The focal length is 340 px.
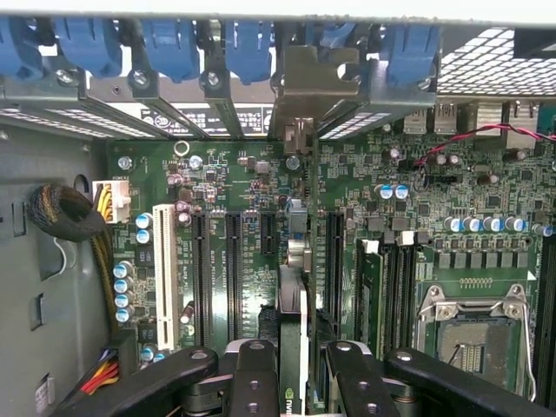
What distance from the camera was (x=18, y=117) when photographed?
120mm

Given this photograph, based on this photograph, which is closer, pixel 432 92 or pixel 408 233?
pixel 432 92

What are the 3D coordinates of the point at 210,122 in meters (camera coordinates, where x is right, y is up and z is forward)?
(-0.029, 0.039, 0.149)

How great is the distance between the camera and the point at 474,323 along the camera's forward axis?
22.3 centimetres

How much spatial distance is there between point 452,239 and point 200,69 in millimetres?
190

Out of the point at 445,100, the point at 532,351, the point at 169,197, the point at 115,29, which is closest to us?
the point at 115,29

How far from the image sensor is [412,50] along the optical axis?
0.280 feet

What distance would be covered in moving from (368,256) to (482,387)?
4.60 inches

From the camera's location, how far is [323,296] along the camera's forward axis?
0.215 metres

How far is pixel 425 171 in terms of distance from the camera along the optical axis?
210 mm

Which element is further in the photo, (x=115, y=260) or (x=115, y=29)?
(x=115, y=260)

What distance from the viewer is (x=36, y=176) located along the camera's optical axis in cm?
15.0

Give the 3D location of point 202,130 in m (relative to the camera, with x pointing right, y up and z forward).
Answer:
(-0.038, 0.042, 0.175)

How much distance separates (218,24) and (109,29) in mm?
27

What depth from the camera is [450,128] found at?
7.72 inches

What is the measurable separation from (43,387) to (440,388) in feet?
0.550

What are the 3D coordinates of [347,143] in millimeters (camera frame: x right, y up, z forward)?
(43, 42, 208)

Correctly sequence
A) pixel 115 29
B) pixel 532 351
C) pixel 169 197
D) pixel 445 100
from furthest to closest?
pixel 532 351, pixel 169 197, pixel 445 100, pixel 115 29

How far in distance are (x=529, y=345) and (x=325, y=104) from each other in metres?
0.232

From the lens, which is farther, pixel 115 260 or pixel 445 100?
pixel 115 260

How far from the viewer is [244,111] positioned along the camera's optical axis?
0.401ft

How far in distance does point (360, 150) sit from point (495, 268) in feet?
0.387

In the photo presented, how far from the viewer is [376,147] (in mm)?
209
